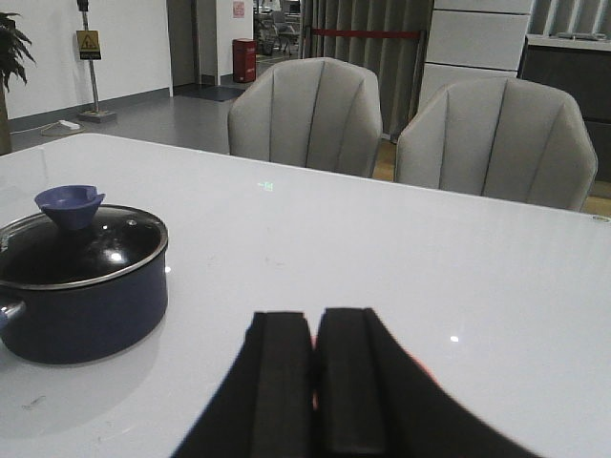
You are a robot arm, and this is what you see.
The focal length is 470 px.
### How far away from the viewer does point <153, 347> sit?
About 0.466 meters.

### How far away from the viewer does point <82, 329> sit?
About 0.420 meters.

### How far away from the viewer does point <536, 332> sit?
About 0.520 meters.

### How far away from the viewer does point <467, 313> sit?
About 0.546 meters.

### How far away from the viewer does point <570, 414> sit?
About 0.417 meters.

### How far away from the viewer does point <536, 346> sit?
About 0.498 meters.

